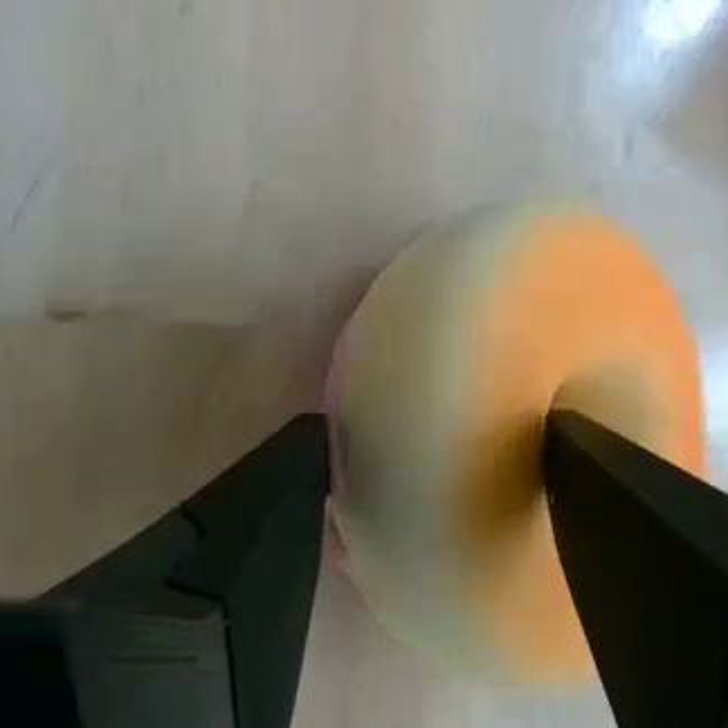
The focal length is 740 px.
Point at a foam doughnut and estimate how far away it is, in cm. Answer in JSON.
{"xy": [517, 320], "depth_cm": 10.8}
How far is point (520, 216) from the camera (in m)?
0.117
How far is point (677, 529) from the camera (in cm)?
7.0
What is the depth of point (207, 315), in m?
0.125
